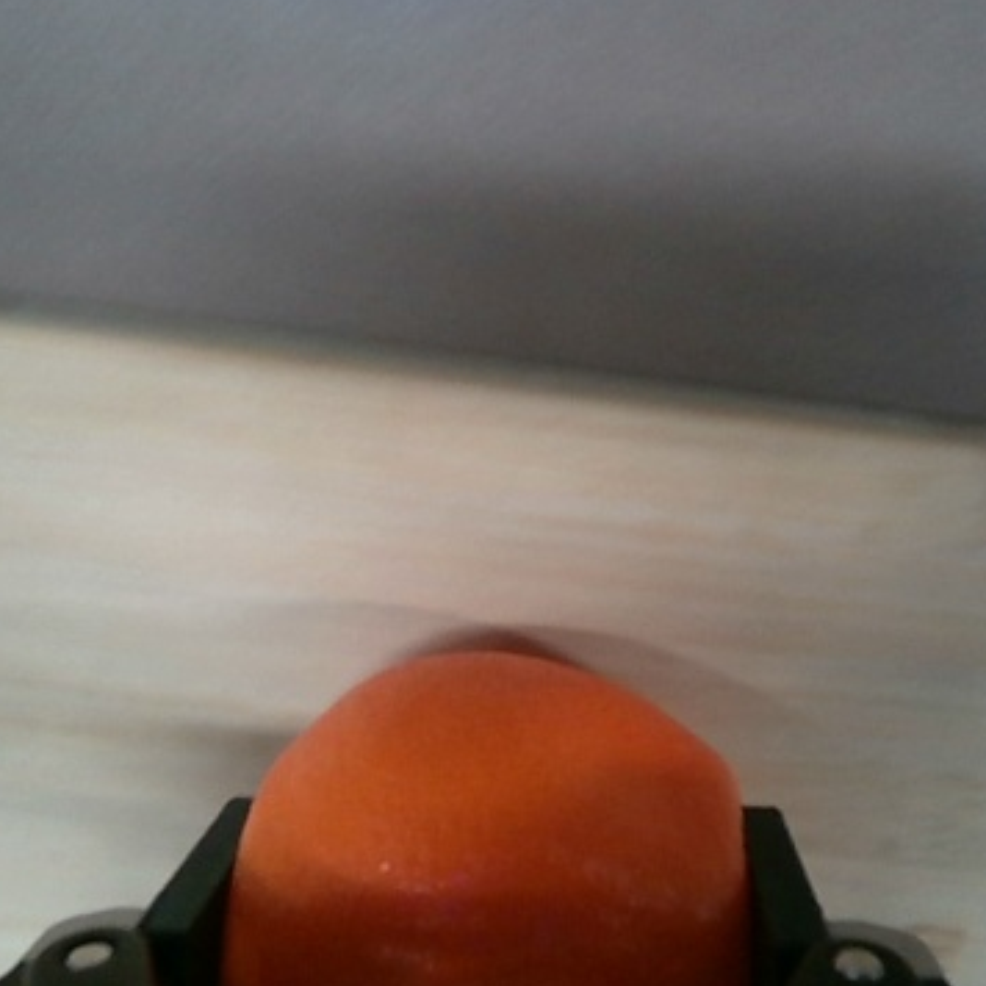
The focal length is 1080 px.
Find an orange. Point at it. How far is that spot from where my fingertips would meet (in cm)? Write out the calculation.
Where the fingertips would meet: at (503, 888), depth ≈ 16.4 cm
Orange: at (491, 884), depth ≈ 11.9 cm
Forward = object depth - fingertip depth = 11.9 - 16.4 = -4.5 cm
Right of the fingertips ≈ 0.1 cm
Down from the fingertips ≈ -1.7 cm
Total distance = sqrt(forward^2 + right^2 + down^2) = sqrt((-4.5)^2 + 0.1^2 + (-1.7)^2) = 4.8 cm
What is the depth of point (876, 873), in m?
0.180
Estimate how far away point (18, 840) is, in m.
0.178
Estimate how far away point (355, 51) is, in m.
0.151
